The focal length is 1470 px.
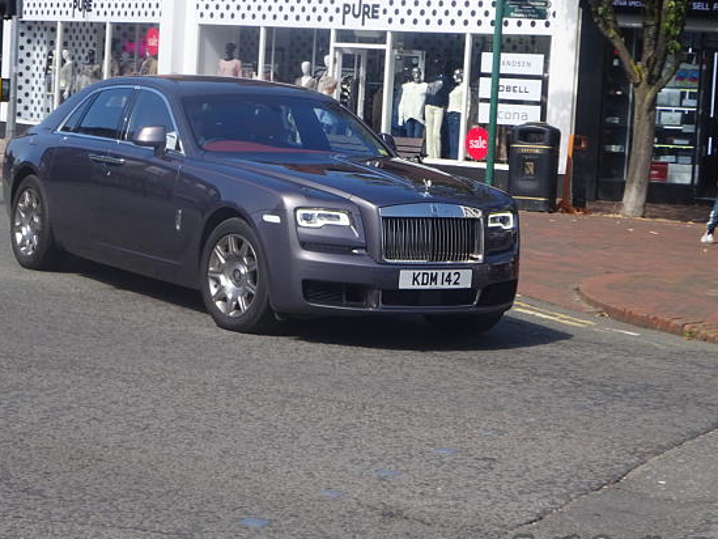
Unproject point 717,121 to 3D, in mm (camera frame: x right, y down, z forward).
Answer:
(5704, -2363, 23401)

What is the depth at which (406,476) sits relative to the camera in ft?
19.6

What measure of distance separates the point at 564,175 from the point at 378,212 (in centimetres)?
1483

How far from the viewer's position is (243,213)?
911 cm

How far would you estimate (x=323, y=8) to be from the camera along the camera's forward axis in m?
26.8

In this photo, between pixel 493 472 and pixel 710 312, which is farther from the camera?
pixel 710 312

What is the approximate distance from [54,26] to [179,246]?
79.0ft

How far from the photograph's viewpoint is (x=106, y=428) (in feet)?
21.4

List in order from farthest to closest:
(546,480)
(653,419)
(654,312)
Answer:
1. (654,312)
2. (653,419)
3. (546,480)

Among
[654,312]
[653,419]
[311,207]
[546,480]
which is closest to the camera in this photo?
[546,480]

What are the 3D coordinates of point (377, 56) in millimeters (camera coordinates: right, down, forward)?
(329, -3818, 26337)

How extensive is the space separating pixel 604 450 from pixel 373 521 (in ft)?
5.47

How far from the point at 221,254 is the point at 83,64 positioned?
23.3 m

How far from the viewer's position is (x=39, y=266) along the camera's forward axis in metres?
11.5

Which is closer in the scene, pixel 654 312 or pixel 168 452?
pixel 168 452

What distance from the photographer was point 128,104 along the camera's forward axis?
10.7 meters

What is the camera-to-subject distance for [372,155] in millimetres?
10393

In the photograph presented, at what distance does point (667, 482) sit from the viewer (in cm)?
616

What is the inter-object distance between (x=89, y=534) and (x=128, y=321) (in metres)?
4.51

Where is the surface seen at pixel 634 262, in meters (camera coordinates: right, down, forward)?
(2.87, -0.07, 15.29)

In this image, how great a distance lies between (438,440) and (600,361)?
9.04 ft

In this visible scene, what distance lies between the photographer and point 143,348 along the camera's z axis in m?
8.49

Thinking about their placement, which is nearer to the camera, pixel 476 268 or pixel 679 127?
pixel 476 268
